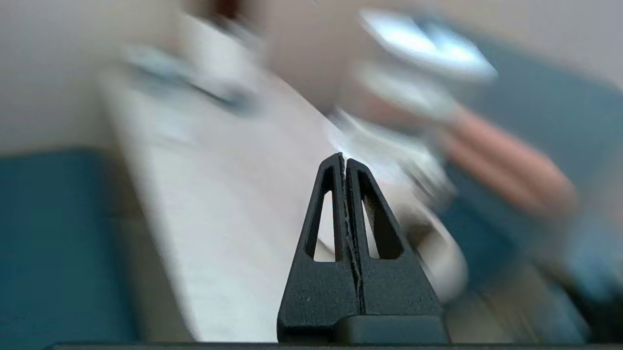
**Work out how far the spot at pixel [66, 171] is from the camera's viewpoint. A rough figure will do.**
119 cm

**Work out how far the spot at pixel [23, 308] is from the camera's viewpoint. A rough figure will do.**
77 cm

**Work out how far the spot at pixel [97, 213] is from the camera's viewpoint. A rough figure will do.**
106 cm

